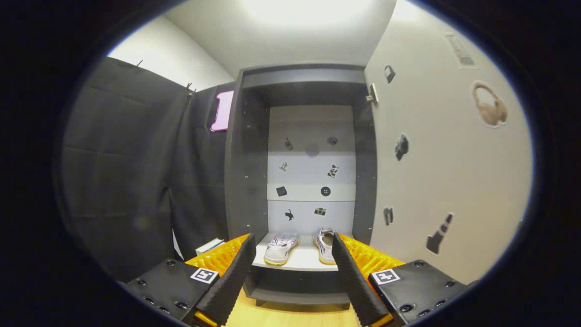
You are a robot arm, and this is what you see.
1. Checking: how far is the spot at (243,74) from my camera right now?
39.1 cm
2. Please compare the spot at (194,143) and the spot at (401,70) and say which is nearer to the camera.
the spot at (401,70)
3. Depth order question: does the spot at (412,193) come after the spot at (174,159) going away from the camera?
no
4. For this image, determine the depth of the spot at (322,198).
58.4 cm
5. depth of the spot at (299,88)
44.3 cm
